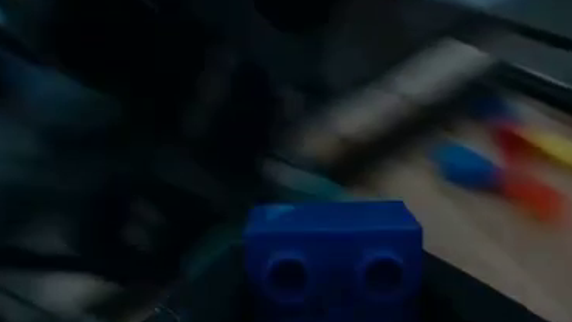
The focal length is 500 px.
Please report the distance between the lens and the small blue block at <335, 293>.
3.5 inches.
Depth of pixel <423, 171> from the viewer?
24.3 inches.
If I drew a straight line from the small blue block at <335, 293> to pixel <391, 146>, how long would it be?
23.1 inches.
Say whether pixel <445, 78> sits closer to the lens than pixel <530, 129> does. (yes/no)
No.
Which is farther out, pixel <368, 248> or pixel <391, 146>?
Pixel <391, 146>.
